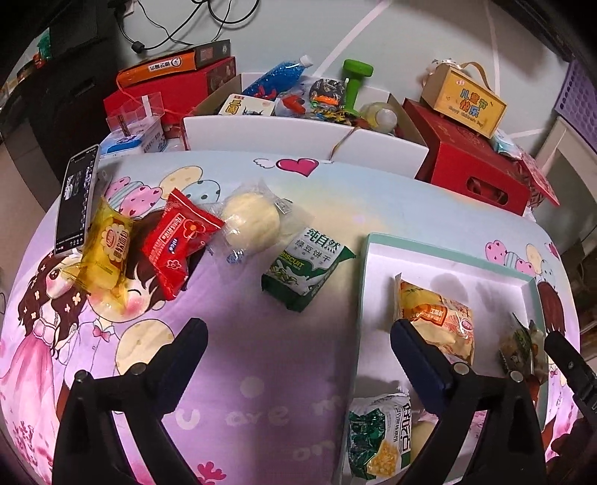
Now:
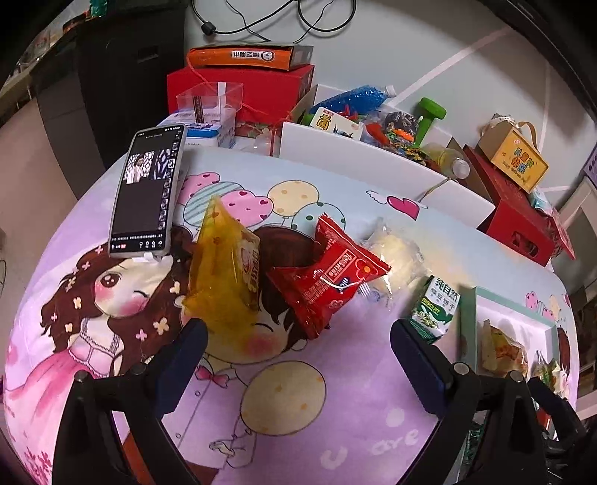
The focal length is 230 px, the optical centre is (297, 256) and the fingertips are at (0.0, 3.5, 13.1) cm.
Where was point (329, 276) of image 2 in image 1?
[162, 239]
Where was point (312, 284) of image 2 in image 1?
[152, 249]
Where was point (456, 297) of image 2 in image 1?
[335, 248]
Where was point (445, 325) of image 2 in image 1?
[308, 280]
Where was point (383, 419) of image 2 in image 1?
[235, 386]
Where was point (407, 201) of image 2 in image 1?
[304, 160]
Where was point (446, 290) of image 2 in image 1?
[321, 241]
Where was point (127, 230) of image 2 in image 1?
[64, 235]
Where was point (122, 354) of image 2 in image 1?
[59, 325]
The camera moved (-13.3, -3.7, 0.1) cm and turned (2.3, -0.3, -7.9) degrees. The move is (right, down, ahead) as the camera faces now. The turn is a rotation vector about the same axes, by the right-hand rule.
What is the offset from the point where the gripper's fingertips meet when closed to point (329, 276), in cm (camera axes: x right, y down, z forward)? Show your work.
Same point in image 1: (162, 239)
Lens distortion: too large to triangulate
Depth by eye ≈ 16.8 cm
Right of the camera = (x - centre x) · depth / focal length = (329 - 297) · 16.8 / 230 = 2.3 cm
Down from the camera = (y - centre y) · depth / focal length = (276 - 256) · 16.8 / 230 = 1.5 cm
Offset = (right, down, depth) - fingertips = (2.3, 1.5, 16.8) - (0.0, 3.5, 13.1) = (2.3, -2.0, 3.7) cm
Between the fingers? no
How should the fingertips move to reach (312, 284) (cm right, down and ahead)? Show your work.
Same point in image 1: (152, 249)
Lens distortion: too large to triangulate
Depth by eye ≈ 16.7 cm
Right of the camera = (x - centre x) · depth / focal length = (312 - 297) · 16.7 / 230 = 1.1 cm
Down from the camera = (y - centre y) · depth / focal length = (284 - 256) · 16.7 / 230 = 2.0 cm
Offset = (right, down, depth) - fingertips = (1.1, 2.0, 16.7) - (0.0, 3.5, 13.1) = (1.1, -1.5, 3.6) cm
Between the fingers? no
